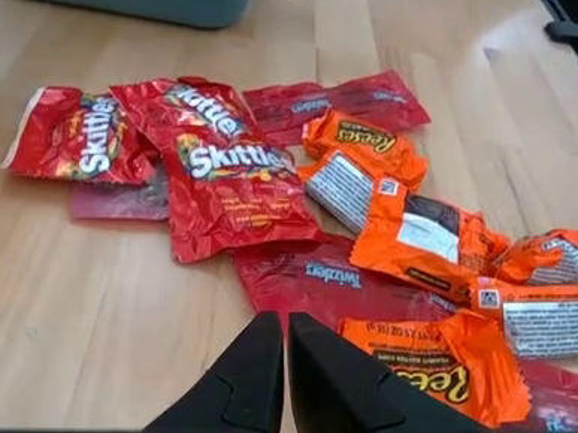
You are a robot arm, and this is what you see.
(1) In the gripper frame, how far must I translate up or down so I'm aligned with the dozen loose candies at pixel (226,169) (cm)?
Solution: 1.4 cm up
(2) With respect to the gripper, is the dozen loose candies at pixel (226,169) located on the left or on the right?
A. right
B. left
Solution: B.
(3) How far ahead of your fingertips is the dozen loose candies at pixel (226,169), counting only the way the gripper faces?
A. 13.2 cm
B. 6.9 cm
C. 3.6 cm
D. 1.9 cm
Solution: A.
